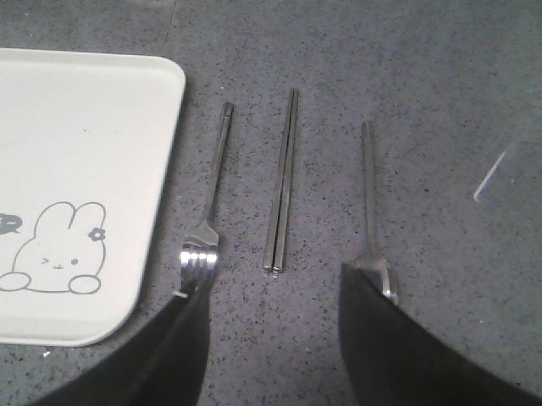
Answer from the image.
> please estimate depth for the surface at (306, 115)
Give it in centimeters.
37.7
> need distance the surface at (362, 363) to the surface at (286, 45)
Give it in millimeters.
391
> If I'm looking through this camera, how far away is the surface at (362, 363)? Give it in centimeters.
9.3
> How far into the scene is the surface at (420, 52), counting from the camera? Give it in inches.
17.1
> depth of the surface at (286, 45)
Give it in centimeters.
43.4
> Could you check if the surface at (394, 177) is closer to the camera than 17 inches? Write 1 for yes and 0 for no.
1
